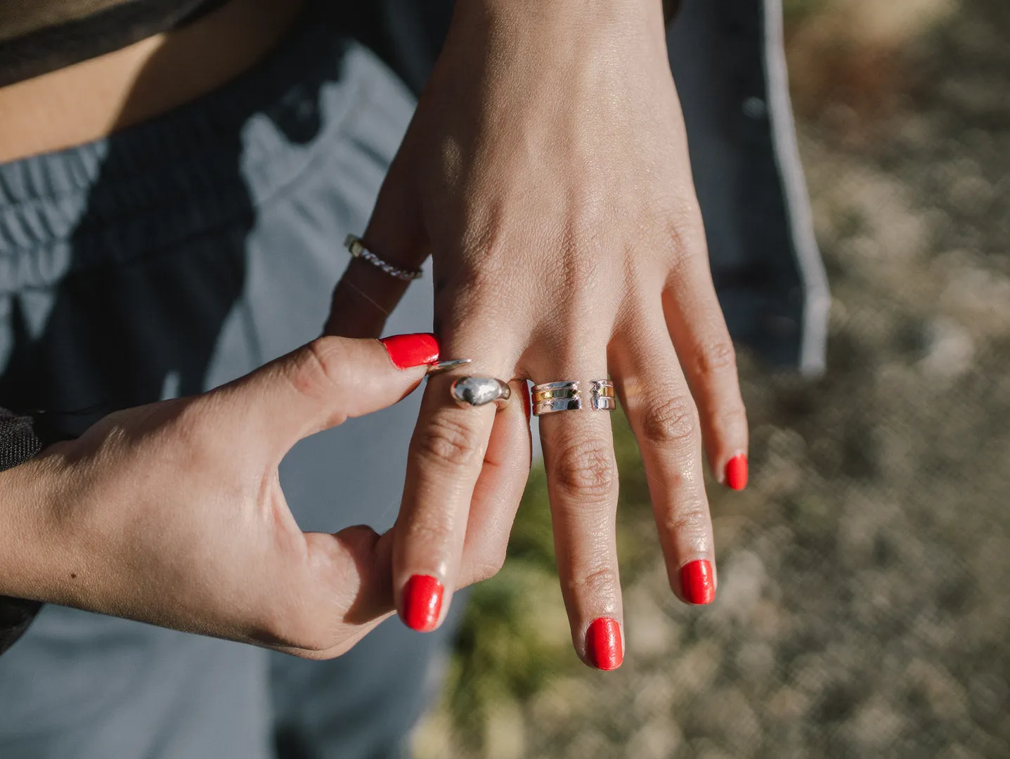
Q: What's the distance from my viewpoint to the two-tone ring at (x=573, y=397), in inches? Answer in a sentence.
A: The two-tone ring at (x=573, y=397) sits 11 in from the camera.
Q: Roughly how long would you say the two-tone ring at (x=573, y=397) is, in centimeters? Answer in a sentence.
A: At full length, the two-tone ring at (x=573, y=397) measures close to 2 cm.
